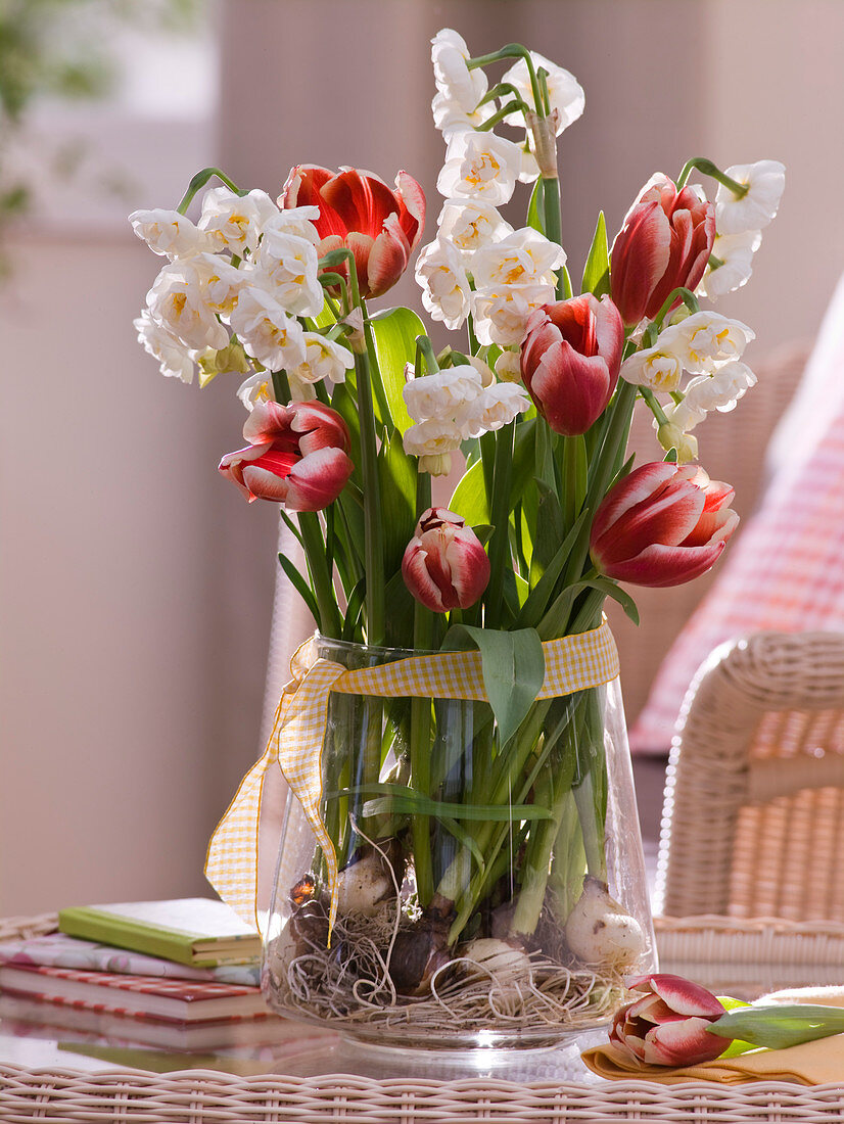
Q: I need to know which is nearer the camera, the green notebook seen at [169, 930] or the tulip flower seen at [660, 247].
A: the tulip flower
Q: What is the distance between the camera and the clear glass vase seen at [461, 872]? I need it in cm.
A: approximately 82.2 centimetres
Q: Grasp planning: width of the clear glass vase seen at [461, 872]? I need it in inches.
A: approximately 6.7 inches
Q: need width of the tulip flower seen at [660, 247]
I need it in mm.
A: approximately 36 millimetres
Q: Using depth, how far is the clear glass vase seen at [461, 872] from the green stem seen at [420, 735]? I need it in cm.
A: approximately 5.6 centimetres
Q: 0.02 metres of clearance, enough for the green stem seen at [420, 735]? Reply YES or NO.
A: YES
